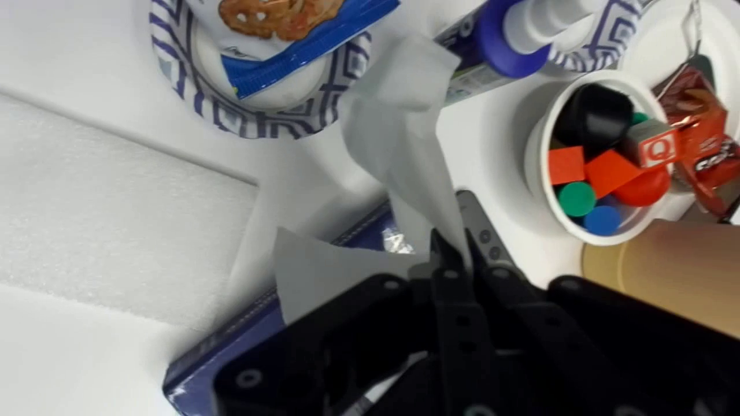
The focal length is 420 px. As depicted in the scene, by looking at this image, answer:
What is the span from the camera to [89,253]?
291mm

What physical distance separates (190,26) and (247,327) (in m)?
0.219

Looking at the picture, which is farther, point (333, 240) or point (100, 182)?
point (333, 240)

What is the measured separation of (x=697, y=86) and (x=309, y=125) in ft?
1.387

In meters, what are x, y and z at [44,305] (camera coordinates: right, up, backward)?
(-0.226, -0.066, -0.292)

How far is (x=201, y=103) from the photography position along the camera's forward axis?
0.936 feet

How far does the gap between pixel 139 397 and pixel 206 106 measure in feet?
0.723

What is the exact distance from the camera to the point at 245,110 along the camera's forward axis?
0.316 metres

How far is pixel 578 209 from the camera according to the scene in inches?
14.06

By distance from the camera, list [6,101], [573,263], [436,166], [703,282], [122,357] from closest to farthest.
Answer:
[436,166]
[6,101]
[122,357]
[703,282]
[573,263]

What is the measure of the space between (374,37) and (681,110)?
318 millimetres

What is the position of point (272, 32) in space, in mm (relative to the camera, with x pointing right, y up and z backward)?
(-67, 120, -285)

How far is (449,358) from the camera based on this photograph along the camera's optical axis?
0.279ft

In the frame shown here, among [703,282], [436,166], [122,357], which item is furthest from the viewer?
[703,282]

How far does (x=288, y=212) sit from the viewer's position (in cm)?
34.3

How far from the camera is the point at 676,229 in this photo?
38.4cm

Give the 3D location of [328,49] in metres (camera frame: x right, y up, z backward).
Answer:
(-0.034, 0.121, -0.319)

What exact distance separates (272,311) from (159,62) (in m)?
0.186

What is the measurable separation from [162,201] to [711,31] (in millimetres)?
596

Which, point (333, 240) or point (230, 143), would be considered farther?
point (333, 240)

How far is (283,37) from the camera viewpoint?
29.0cm

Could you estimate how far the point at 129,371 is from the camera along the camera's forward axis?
0.312 m
